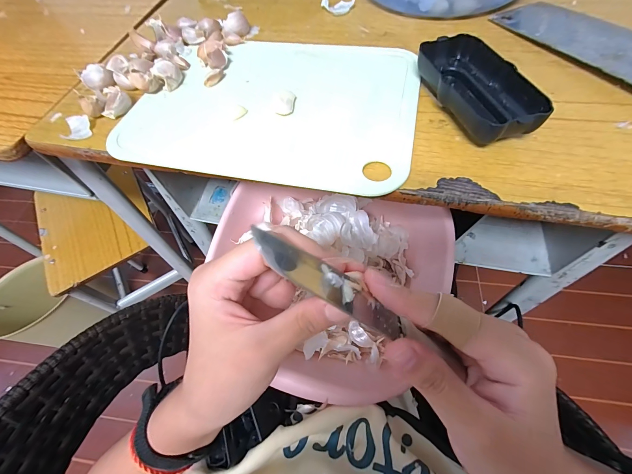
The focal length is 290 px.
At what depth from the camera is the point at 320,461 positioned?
214 millimetres

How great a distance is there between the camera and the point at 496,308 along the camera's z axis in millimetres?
434

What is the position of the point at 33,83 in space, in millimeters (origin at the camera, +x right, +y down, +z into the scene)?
(-300, -163, 304)

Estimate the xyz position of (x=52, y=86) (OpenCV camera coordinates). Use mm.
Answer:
(-275, -157, 300)

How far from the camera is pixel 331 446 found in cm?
22.9

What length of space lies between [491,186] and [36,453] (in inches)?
17.96

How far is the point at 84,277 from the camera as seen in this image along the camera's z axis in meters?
0.551

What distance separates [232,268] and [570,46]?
1.133 feet

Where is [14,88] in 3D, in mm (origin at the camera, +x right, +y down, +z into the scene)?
(-320, -158, 304)

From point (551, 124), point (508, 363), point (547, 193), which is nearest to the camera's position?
point (508, 363)

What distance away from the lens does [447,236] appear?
251 millimetres

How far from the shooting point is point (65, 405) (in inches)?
11.87

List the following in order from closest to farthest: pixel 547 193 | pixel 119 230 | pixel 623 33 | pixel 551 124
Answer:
1. pixel 547 193
2. pixel 551 124
3. pixel 623 33
4. pixel 119 230

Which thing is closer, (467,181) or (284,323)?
(284,323)

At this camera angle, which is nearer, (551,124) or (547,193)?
(547,193)

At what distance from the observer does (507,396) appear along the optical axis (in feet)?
0.402

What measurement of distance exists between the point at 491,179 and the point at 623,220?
3.00 inches

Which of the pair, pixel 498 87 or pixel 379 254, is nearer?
pixel 498 87

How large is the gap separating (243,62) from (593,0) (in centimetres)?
37.6

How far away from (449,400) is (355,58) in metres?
0.293

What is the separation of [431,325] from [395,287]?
0.021 meters

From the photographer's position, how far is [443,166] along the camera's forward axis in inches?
7.99

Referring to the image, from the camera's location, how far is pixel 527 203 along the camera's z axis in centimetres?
18.2
